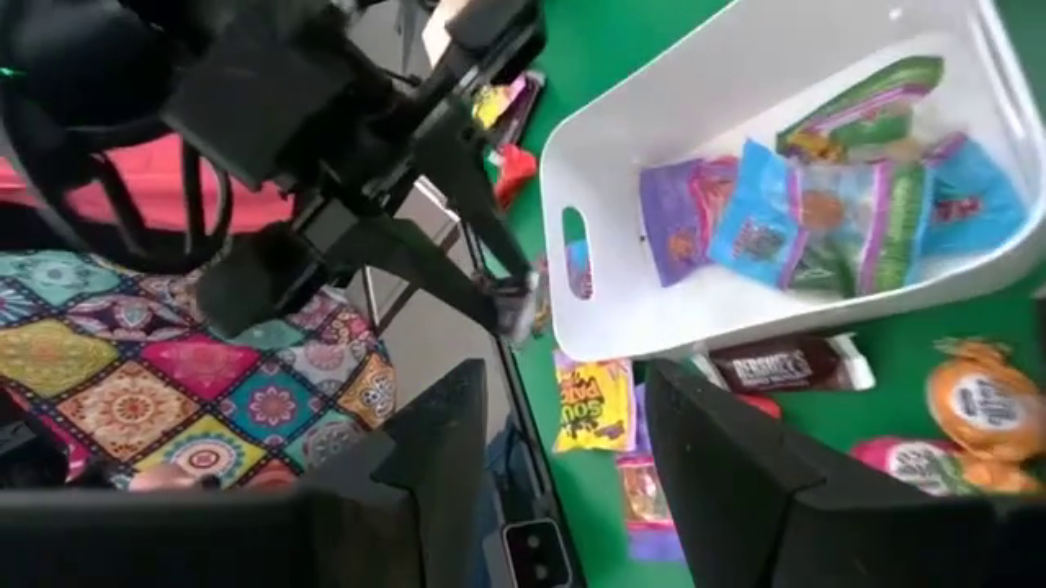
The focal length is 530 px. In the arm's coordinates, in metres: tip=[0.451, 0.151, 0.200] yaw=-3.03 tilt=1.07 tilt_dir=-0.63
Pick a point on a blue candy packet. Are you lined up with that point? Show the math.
Blue candy packet: at (978, 204)
Where the gripper would land, going straight down: (907, 412)
Error right in the picture ≈ 0.041 m
Error up in the picture ≈ 0.074 m
Picture right, in the arm's axes = (cos(yaw), sin(yaw)) = (cos(-3.03), sin(-3.03)) = (-0.994, -0.111)
Picture up, in the arm's axes = (-sin(yaw), cos(yaw)) = (0.111, -0.994)
Move = error right × picture right + error up × picture up = 0.041 × (-0.994, -0.111) + 0.074 × (0.111, -0.994) = (-0.033, -0.078) m
New position = tip + move = (0.451, 0.151) + (-0.033, -0.078) = (0.418, 0.073) m
Length of the move = √((-0.033)² + (-0.078)²) = 0.085 m
Lined up (within 0.02 m)? 0.085 ≥ 0.02, so no
